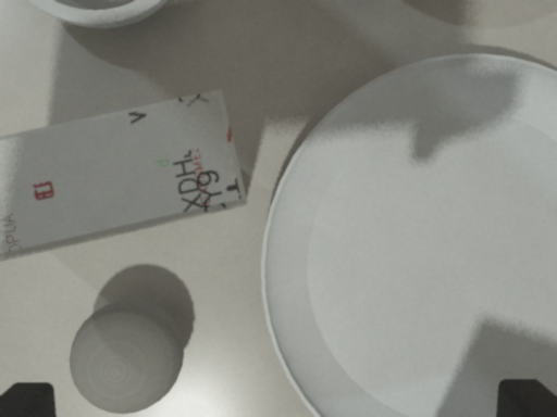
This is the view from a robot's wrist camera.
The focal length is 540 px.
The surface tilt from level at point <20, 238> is 0 deg.
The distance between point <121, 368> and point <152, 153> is 0.12 m.
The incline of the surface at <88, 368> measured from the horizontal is 28 deg.
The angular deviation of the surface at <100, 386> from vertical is 68 deg.
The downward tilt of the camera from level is 86 deg.
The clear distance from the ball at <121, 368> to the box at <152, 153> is 0.02 m.
